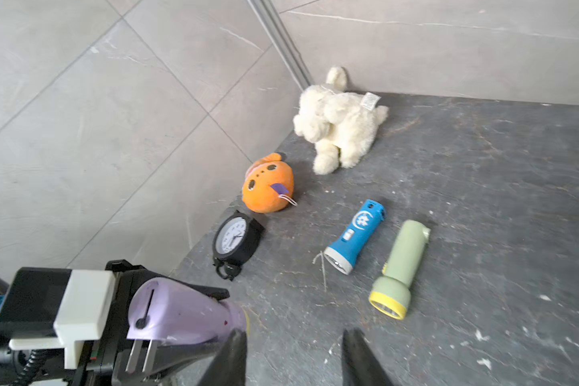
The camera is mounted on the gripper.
> Which one's nearer, the alarm clock or the blue flashlight? Reply in plain English.
The nearer to the camera, of the alarm clock and the blue flashlight, is the blue flashlight.
> For a two-finger grasp, how wide is the alarm clock? Report lengths in mm. Roughly is fine. Reply in plain English.
Side to side, the width of the alarm clock is about 143 millimetres.
